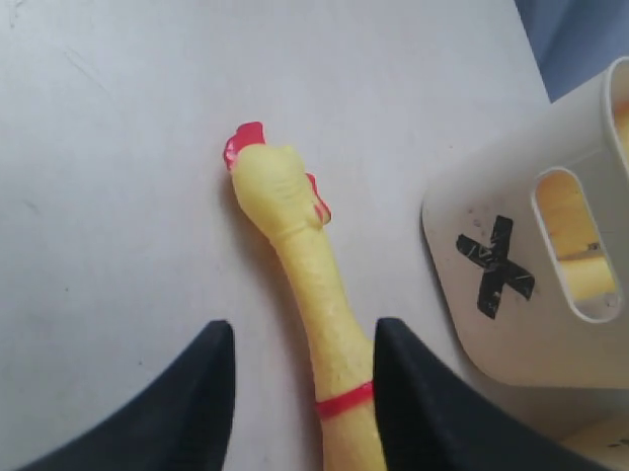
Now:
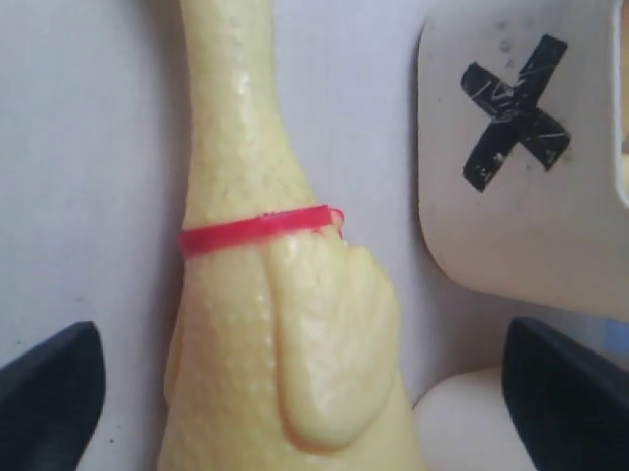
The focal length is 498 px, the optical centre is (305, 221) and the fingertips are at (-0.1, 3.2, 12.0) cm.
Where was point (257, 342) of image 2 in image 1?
[381, 462]
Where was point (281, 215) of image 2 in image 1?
[372, 382]
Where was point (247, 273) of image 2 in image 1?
[364, 421]
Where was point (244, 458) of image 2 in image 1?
out of view
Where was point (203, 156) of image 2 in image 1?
[319, 355]
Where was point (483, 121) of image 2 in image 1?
[479, 271]
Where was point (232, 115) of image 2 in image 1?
[330, 329]
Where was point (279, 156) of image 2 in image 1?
[361, 346]
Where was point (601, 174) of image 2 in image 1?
[559, 300]
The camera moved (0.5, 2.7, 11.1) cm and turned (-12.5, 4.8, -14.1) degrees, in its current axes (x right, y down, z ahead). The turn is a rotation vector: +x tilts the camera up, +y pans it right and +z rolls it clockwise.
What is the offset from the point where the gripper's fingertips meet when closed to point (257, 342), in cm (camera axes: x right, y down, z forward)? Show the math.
Same point in image 1: (381, 462)
Lens distortion: small
Corrected for the turn = (381, 462) rotated by (12.5, -4.8, 14.1) degrees = (292, 344)
Disparity in x = 292 − 257 = 35 px
Pixels from centre = 292 − 305 = -13 px
Depth = (focal length × move right − pixels from centre × move ahead) / disparity = (498 × 0.5 − (-13) × 11.1) / 35 = (249 − (-144.3)) / 35 = 393.3 / 35 = 11.2 cm
Right of the camera = (x − centre x) × depth / focal length = (257 − 305) × 11.2 / 498 = -1.1 cm
Down from the camera = (y − centre y) × depth / focal length = (342 − 221) × 11.2 / 498 = 2.7 cm
From the fingertips = (right, down, depth) − fingertips = (-1.1, 2.7, 11.2) − (-0.1, 3.2, 12.0) = (-1.0, -0.5, -0.8) cm
Between the fingers? yes
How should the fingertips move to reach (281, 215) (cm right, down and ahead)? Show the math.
Same point in image 1: (372, 382)
Lens distortion: small
Corrected for the turn = (372, 382) rotated by (12.5, -4.8, 14.1) degrees = (302, 274)
Disparity in y = 274 − 215 = 59 px
Pixels from centre = 274 − 221 = 53 px
Depth = (focal length × move down − pixels from centre × move ahead) / disparity = (498 × 2.7 − 53 × 11.1) / 59 = (1344.6 − 588.3) / 59 = 756.3 / 59 = 12.8 cm
Right of the camera = (x − centre x) × depth / focal length = (281 − 305) × 12.8 / 498 = -0.6 cm
Down from the camera = (y − centre y) × depth / focal length = (215 − 221) × 12.8 / 498 = -0.2 cm
From the fingertips = (right, down, depth) − fingertips = (-0.6, -0.2, 12.8) − (-0.1, 3.2, 12.0) = (-0.5, -3.4, 0.8) cm
Between the fingers? no
